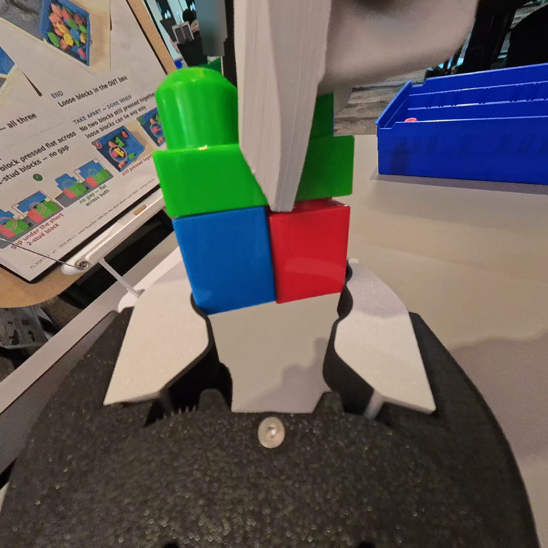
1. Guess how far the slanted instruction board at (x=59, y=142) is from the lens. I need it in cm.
Estimated at 23.2 centimeters.
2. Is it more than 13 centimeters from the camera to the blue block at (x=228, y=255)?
No.
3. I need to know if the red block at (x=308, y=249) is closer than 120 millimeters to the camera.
Yes.
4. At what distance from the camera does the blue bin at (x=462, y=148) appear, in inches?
14.7 inches, roughly.
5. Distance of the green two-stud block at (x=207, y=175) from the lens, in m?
Estimated at 0.070 meters.
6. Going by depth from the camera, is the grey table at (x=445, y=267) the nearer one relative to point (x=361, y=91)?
Yes.
